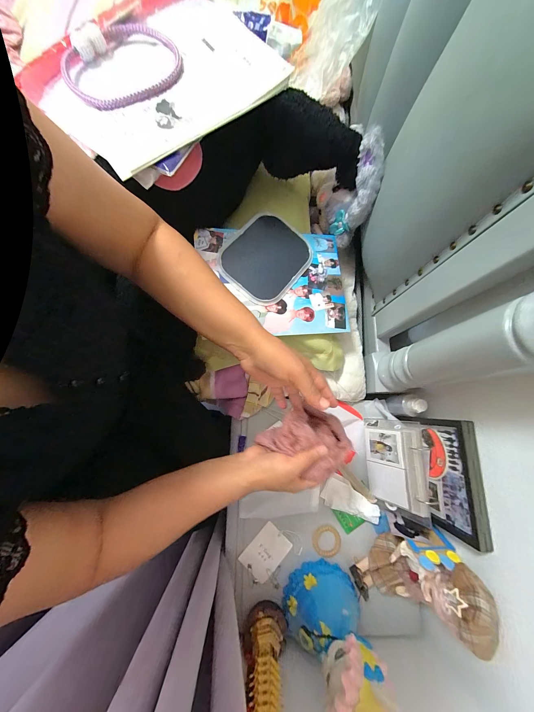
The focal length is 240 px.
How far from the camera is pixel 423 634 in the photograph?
459mm

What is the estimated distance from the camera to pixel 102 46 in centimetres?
35.2

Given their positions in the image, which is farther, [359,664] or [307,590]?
[307,590]

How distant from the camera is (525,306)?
0.234 metres

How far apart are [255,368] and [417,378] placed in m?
0.284

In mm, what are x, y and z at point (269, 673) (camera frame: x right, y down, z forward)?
(3, 484, 372)

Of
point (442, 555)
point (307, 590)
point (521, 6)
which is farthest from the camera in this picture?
point (307, 590)

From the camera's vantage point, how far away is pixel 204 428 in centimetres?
58.7

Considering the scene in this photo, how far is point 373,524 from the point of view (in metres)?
0.503

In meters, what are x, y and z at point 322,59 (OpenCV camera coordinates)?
(0.107, -0.569, 0.468)

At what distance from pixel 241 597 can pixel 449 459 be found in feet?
1.607

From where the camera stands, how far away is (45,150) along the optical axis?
18.1cm

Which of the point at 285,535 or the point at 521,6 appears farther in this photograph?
the point at 285,535

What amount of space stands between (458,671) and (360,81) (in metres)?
1.344

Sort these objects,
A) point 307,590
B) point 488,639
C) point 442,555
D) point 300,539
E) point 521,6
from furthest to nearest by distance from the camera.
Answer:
point 300,539 → point 307,590 → point 442,555 → point 488,639 → point 521,6

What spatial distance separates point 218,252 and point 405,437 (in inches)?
18.75

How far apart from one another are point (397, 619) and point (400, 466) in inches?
12.70

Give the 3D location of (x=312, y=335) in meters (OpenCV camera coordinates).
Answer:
(0.087, -0.039, 0.464)

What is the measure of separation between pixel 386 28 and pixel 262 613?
4.064ft

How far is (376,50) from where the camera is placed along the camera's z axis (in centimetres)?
59.7

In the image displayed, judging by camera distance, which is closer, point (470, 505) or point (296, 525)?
point (470, 505)

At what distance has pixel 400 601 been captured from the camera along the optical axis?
0.496 m

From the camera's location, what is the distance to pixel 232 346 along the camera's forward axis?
12.11 inches
